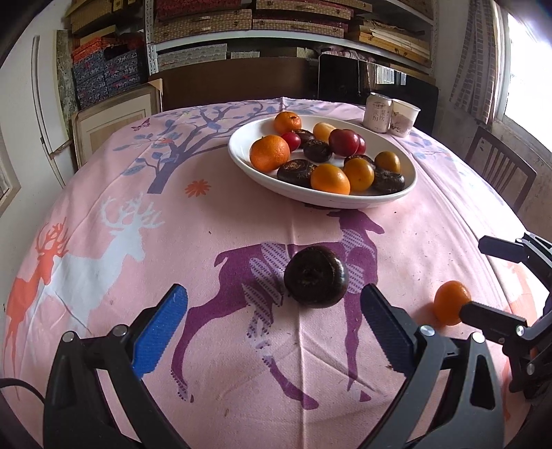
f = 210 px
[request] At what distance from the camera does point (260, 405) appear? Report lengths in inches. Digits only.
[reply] 3.7
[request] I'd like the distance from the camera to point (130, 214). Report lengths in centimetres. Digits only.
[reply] 20.4
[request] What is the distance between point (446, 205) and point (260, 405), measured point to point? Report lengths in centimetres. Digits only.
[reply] 32.2
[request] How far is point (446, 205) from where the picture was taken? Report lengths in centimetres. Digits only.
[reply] 23.1
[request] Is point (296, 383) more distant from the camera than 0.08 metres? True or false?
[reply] true
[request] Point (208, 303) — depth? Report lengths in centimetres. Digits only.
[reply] 14.4
